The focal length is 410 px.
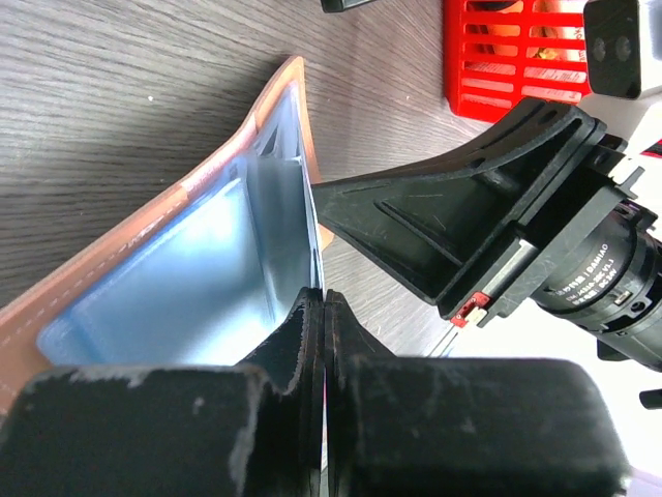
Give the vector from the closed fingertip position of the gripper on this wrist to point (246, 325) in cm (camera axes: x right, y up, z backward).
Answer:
(-3.4, -1.4, -2.8)

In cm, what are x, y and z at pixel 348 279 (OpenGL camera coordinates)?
(1.1, -1.9, -27.9)

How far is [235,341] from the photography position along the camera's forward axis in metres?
0.173

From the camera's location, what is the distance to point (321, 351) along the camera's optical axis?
90mm

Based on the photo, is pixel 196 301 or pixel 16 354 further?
pixel 196 301

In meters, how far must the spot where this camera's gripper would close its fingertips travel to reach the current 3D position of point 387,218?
0.055

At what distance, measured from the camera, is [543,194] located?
160 millimetres

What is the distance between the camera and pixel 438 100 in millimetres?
358

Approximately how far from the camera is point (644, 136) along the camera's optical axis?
157mm

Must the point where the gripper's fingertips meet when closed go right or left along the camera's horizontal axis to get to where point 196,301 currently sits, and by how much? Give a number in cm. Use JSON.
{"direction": "left", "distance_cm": 4.7}

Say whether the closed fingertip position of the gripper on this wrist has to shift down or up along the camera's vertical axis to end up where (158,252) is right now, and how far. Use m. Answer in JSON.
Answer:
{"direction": "up", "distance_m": 0.018}

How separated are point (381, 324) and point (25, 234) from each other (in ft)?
0.959

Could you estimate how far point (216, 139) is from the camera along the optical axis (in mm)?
151

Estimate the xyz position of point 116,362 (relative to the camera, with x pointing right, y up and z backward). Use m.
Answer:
(-0.068, -0.035, -0.127)

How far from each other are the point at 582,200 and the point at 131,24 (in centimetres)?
16.5

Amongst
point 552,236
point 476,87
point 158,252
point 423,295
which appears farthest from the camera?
point 476,87

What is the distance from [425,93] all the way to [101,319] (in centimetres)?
29.4

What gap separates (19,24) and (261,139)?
0.082 metres

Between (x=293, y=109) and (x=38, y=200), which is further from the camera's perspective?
(x=293, y=109)

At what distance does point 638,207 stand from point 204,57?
19.8 centimetres

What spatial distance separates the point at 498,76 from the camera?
1.053 ft

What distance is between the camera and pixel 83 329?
0.117m

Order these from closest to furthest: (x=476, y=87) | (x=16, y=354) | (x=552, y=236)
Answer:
(x=16, y=354) < (x=552, y=236) < (x=476, y=87)

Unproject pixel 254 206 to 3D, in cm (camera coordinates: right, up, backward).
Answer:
(-3.2, 1.8, -16.6)

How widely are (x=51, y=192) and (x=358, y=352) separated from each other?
0.295 feet

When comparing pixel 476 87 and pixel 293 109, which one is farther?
pixel 476 87

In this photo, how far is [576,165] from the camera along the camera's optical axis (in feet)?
0.512
